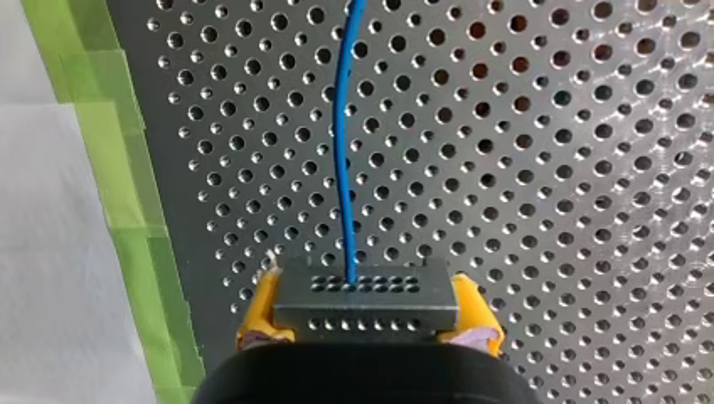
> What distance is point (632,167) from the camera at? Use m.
0.273
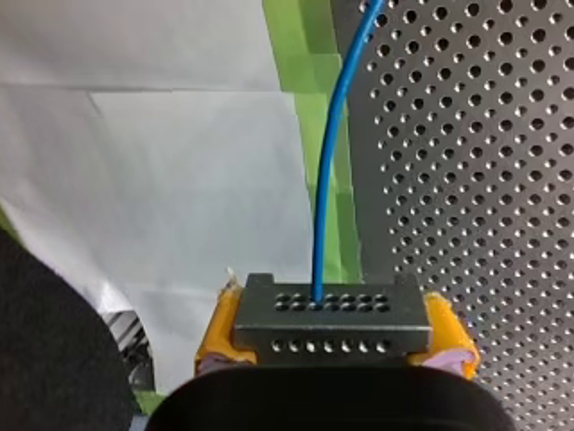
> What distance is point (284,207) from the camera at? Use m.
0.485
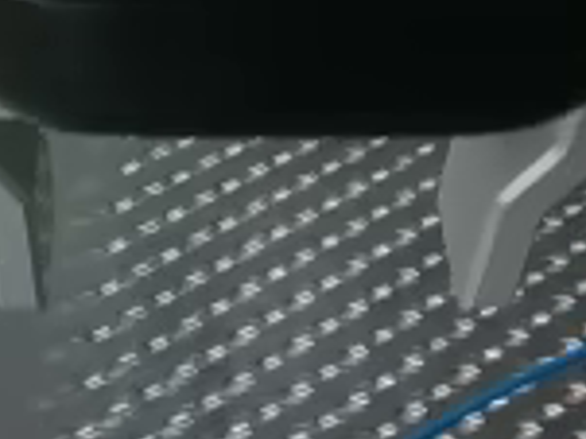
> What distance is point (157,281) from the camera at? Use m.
0.420
